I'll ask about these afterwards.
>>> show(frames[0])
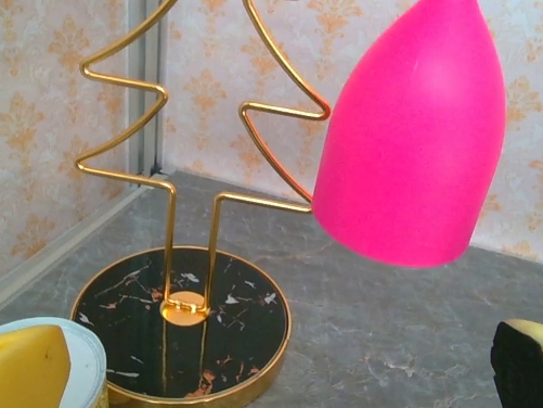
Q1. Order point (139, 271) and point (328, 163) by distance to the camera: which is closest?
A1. Point (328, 163)

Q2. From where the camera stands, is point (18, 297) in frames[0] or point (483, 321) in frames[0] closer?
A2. Point (18, 297) in frames[0]

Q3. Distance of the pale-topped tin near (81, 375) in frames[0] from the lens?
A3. 8.2 inches

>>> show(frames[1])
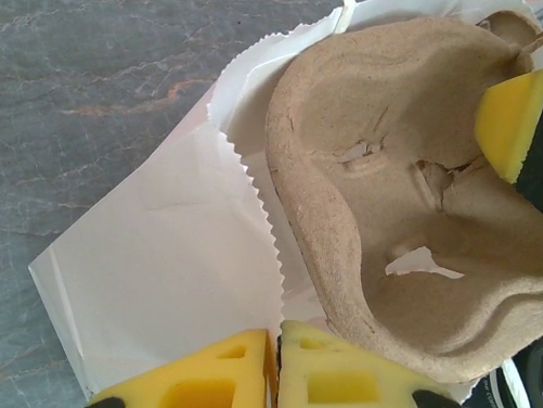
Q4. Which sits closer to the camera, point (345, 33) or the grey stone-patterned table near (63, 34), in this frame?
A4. Point (345, 33)

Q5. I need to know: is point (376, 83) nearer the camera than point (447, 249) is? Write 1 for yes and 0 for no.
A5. 1

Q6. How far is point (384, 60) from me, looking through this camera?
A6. 5.1 inches

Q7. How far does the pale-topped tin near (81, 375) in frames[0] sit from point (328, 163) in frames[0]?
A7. 6.2 inches

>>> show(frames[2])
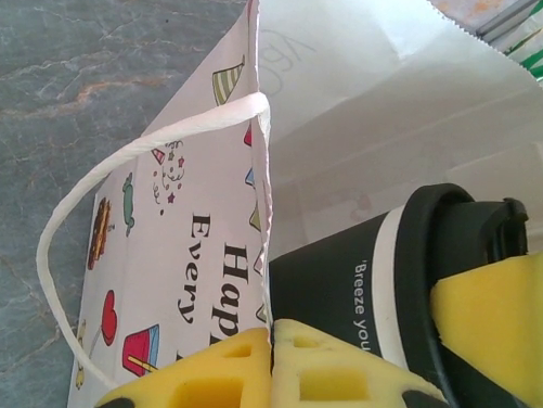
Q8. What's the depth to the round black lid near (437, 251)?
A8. 4.9 inches

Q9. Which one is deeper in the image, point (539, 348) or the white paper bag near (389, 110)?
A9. The white paper bag near (389, 110)

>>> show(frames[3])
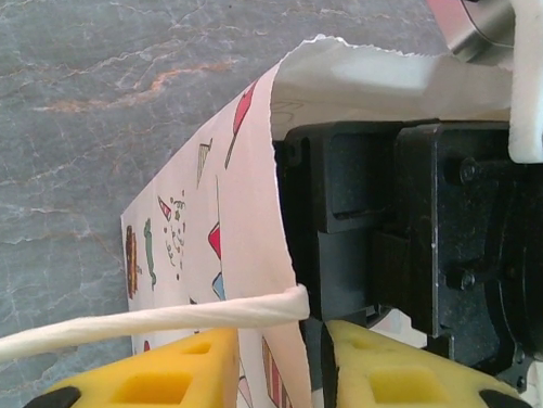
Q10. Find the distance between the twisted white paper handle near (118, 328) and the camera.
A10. 3.3 inches

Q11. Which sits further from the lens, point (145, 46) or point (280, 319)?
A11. Point (145, 46)

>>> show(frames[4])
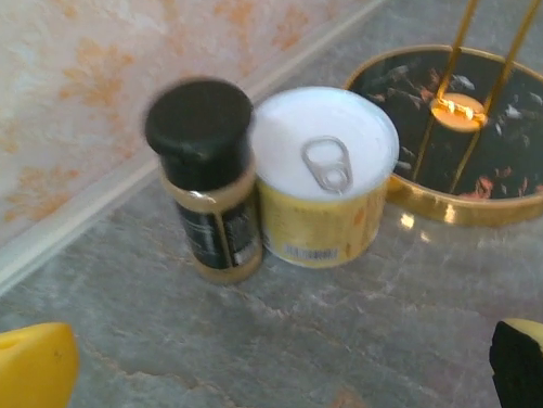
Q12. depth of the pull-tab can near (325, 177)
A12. 7.6 inches

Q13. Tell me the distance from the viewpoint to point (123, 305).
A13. 8.7 inches

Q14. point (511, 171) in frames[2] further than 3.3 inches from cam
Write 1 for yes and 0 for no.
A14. 1

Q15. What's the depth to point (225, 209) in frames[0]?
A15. 19.1 inches

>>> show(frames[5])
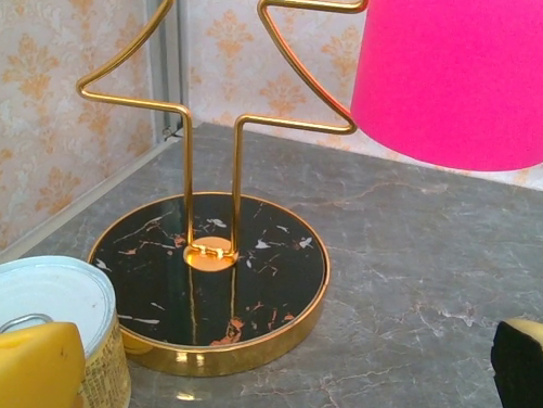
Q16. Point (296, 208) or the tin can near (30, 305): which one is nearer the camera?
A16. The tin can near (30, 305)

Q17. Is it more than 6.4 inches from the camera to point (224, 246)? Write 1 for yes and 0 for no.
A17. 1

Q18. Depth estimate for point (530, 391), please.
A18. 3.2 inches

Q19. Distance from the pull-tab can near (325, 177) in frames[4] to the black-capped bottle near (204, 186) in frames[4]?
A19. 2.3 inches

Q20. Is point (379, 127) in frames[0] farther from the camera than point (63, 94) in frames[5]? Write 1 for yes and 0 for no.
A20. 0

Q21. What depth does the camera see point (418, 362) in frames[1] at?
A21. 4.4 inches

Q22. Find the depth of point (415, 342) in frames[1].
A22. 4.7 inches

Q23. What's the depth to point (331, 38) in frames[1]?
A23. 4.7 inches

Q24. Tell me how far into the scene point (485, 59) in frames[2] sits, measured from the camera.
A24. 6.5 inches

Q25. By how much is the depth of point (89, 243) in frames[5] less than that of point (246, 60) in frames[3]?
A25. 4.0 inches

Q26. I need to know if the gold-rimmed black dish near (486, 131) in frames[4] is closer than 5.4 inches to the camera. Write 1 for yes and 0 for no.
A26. 0

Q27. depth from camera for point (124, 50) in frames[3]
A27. 14.2 inches

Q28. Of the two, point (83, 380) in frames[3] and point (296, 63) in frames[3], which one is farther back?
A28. Point (296, 63) in frames[3]

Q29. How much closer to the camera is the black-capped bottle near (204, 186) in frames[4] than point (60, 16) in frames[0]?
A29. 9.0 inches

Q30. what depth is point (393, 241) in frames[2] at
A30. 5.0 inches

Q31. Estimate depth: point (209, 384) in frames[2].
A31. 2.8 inches

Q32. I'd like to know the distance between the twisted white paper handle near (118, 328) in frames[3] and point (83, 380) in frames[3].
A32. 0.6 inches

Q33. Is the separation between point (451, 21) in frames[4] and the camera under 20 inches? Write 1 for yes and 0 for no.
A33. 1

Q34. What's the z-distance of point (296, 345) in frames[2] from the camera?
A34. 3.2 inches

